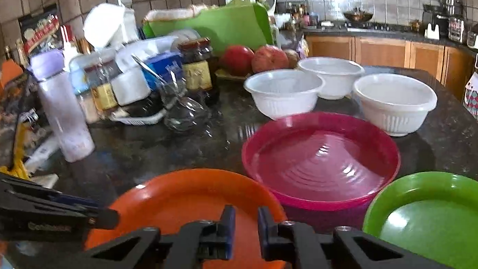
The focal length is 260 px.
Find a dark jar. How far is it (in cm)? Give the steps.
Pixel: (200, 64)
Opposite edges: (184, 76), (216, 69)
Apparent size = sqrt((216 - 184)^2 + (76 - 69)^2) = 33 px
Real size: about 6.2 cm
Depth = focal length * real size / apparent size = 260 * 6.2 / 33 = 48.8 cm
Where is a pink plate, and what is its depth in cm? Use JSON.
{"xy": [316, 160], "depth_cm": 30.1}
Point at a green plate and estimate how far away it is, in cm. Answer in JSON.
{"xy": [447, 218], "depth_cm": 19.0}
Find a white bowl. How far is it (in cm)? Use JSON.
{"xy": [399, 106], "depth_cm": 27.3}
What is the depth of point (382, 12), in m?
2.38
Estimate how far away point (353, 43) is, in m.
2.21
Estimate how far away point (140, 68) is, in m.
0.42
